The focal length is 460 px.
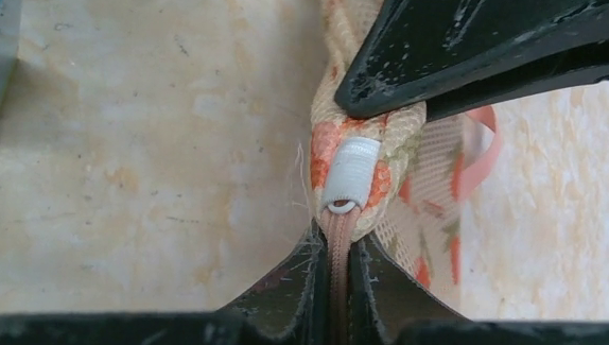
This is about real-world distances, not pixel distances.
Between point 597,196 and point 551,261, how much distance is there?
11.1cm

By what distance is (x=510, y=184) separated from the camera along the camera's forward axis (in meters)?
0.373

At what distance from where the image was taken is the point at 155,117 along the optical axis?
230mm

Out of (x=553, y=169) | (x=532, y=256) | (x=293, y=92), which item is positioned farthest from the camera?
(x=553, y=169)

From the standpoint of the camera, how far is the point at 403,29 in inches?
5.19

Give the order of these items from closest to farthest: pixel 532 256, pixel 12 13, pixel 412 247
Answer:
pixel 12 13 < pixel 412 247 < pixel 532 256

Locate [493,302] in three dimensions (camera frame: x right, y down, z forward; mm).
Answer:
(151, 103, 352)

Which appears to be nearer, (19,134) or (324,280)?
(324,280)

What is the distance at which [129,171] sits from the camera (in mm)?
223

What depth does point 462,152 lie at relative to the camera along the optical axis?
238mm

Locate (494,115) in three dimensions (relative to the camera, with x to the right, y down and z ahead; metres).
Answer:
(0.157, -0.047, 0.363)

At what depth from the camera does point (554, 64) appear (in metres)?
0.128

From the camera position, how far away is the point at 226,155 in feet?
0.812

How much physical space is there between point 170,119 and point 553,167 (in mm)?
347

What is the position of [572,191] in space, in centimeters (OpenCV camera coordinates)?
(26.3, 1.9, 42.3)

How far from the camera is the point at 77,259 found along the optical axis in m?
0.210

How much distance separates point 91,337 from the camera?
3.5 cm

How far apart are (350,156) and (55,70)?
0.153 m

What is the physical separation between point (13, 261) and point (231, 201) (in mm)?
96

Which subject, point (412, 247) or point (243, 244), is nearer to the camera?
point (412, 247)

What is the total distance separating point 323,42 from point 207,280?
15.4 cm

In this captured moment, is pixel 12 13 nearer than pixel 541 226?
Yes
